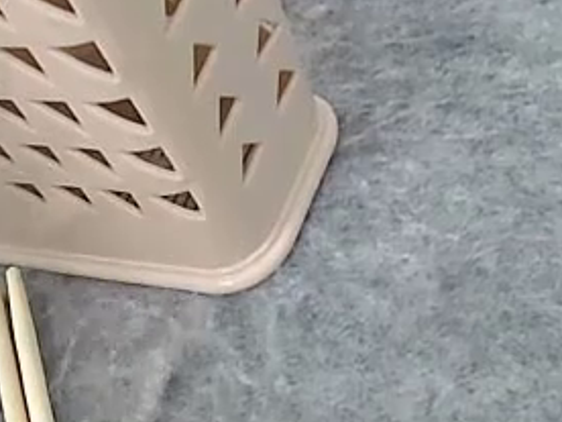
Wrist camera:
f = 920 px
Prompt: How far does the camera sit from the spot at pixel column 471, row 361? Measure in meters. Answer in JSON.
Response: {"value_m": 0.206}

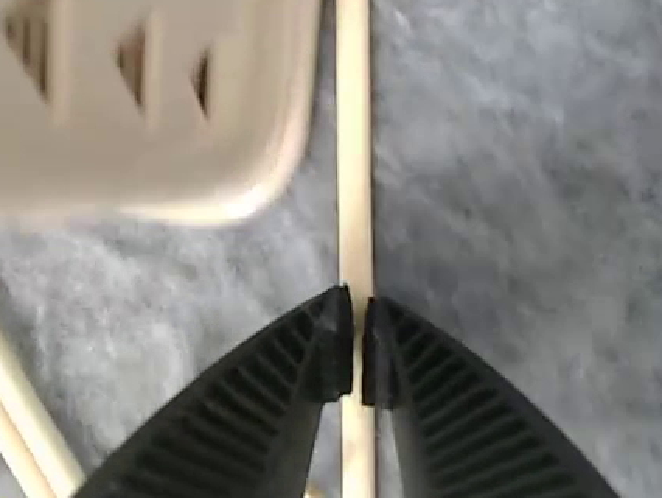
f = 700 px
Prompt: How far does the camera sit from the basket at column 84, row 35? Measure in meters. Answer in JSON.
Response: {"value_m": 0.074}

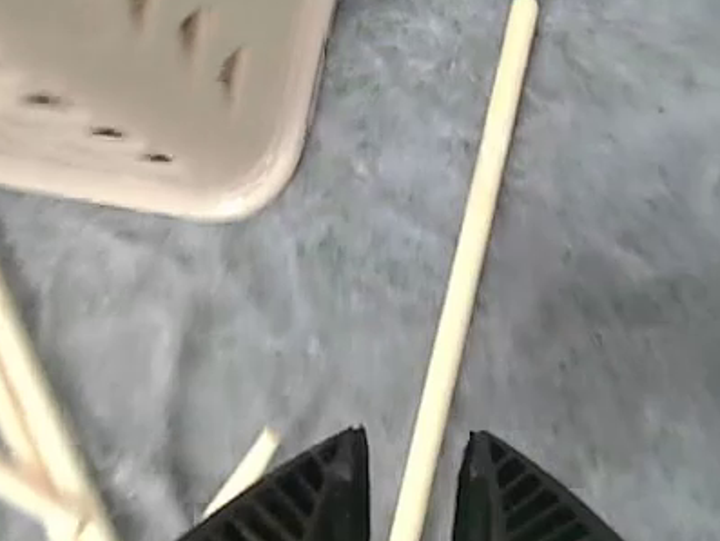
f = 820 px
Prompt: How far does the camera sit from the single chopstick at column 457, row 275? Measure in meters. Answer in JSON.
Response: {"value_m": 0.165}

